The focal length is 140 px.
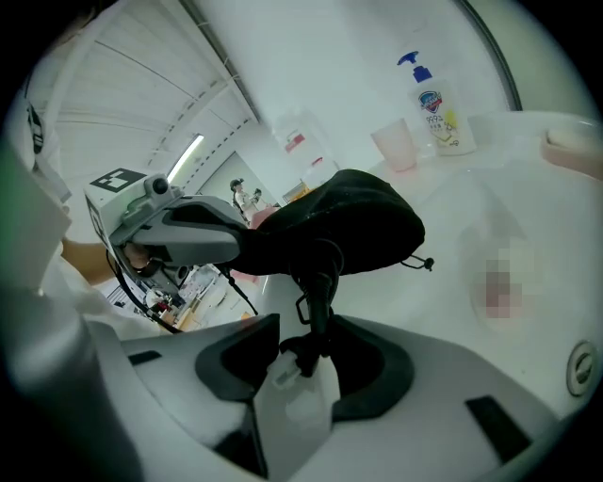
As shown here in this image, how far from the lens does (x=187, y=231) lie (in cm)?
9.5

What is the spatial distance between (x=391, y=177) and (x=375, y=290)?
0.822ft

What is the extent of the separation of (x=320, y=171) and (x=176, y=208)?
112.4 centimetres

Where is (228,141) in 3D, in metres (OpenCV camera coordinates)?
(-1.984, -2.773, 3.116)

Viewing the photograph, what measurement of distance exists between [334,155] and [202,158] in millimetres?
3881

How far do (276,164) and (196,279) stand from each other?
3.852m

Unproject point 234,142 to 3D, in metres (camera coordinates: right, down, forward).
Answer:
(-1.819, -2.730, 3.144)

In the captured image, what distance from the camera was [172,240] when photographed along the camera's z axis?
0.287 ft

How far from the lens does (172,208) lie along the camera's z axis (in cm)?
11.7

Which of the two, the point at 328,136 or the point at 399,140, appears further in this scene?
the point at 328,136

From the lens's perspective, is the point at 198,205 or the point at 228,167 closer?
the point at 198,205

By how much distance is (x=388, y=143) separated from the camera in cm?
21.9

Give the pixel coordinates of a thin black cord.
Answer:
(318, 282)

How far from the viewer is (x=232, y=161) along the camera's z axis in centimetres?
337.9

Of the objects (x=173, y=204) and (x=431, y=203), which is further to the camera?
(x=431, y=203)

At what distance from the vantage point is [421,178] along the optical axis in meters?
0.193

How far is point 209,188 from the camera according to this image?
12.260 ft

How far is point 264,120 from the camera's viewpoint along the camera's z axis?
2.439m
